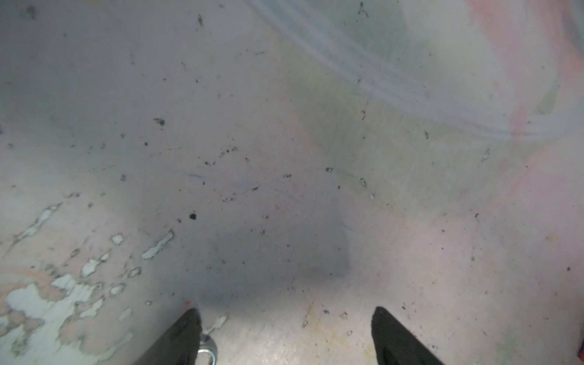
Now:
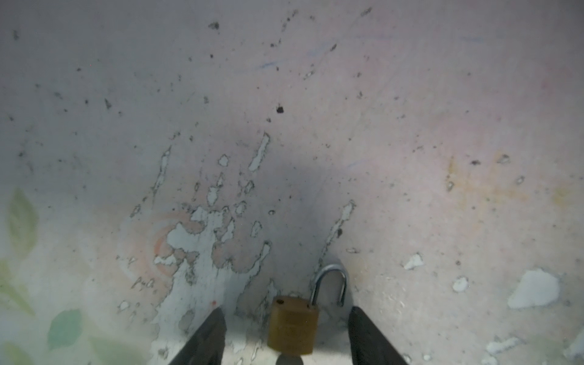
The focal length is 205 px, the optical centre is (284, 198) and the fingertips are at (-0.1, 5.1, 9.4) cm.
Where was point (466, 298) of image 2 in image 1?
out of view
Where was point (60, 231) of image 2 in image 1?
out of view
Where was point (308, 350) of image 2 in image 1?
out of view
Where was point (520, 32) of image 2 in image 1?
[374, 235]
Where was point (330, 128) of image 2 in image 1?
[231, 248]
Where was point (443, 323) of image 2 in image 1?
out of view
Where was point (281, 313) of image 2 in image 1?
out of view
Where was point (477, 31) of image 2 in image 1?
[351, 223]
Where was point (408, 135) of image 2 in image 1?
[288, 275]
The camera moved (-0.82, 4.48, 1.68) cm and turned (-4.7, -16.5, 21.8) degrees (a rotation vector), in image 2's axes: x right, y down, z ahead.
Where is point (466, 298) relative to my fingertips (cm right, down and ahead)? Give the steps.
Same point in image 1: out of view, so can't triangulate
Depth ≈ 9.3 cm
Right of the camera ≈ 8.3 cm
Down from the camera ≈ 4.2 cm
Offset = (right, down, depth) - fingertips = (8.3, 4.2, 9.3) - (-0.1, 5.1, 9.4) = (8.4, -0.9, -0.1) cm
Is that point where the fingertips would close? no
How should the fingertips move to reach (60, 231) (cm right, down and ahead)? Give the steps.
Same point in image 1: out of view, so can't triangulate
Depth ≈ 9.9 cm
Right of the camera ≈ -10.9 cm
Down from the camera ≈ 1.4 cm
Offset = (right, down, depth) - fingertips = (-10.9, 1.4, 9.9) - (-0.1, 5.1, 9.4) = (-10.8, -3.7, 0.5) cm
Is that point where the fingertips would close? no
